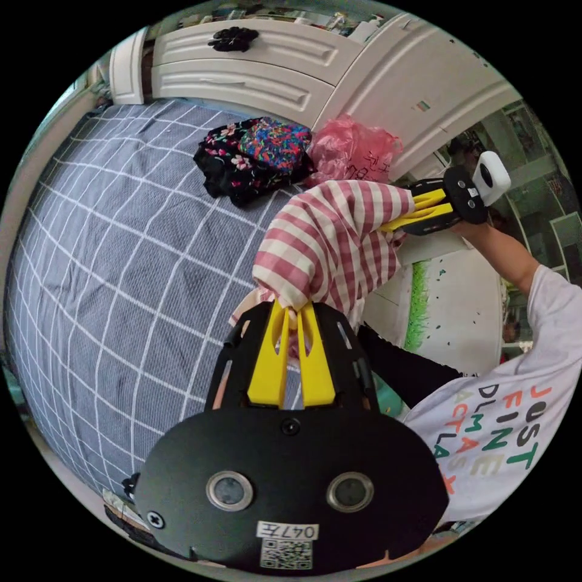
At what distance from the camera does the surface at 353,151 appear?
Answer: 43.7 centimeters.
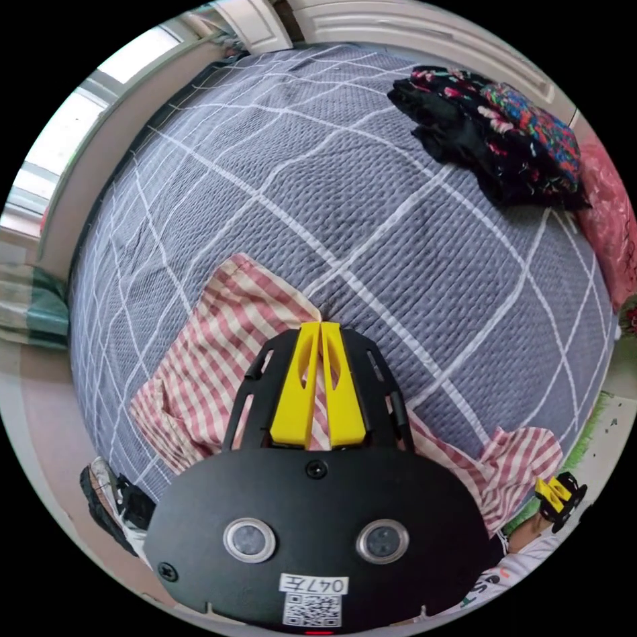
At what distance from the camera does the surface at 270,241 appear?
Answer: 20.4 centimeters.
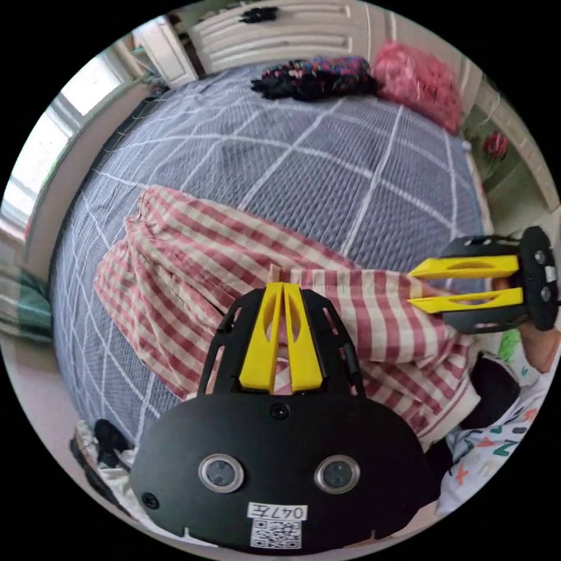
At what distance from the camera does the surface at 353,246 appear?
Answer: 18.3 centimeters.
